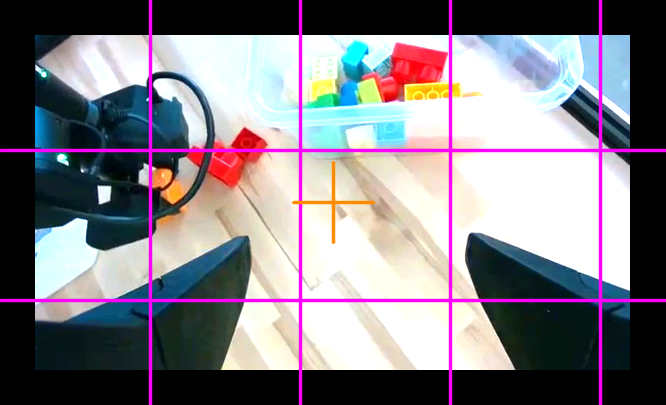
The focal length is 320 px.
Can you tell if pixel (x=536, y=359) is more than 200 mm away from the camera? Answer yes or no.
No
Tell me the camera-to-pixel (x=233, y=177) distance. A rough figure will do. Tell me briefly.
About 398 mm from the camera.
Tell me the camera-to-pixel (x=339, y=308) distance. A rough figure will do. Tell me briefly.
Somewhere near 357 mm.
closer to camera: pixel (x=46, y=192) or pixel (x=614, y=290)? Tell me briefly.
That would be pixel (x=614, y=290).
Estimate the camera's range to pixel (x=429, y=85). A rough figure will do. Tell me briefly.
I'd say 369 mm.
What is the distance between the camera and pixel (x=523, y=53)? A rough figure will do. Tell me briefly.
It's roughly 386 mm from the lens.
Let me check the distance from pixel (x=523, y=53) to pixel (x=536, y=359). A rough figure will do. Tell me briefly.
424 mm or so.
